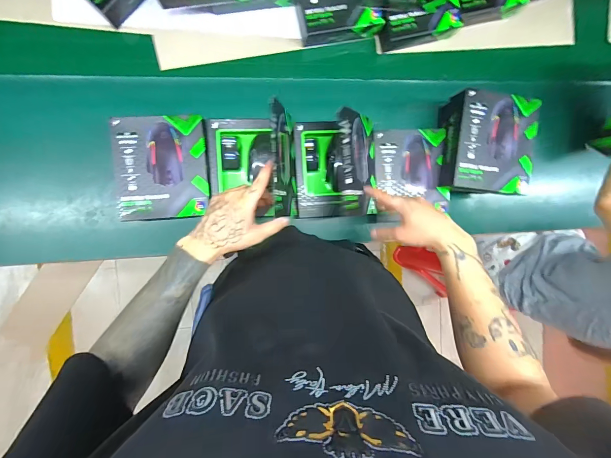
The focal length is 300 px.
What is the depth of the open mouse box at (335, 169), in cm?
55.4
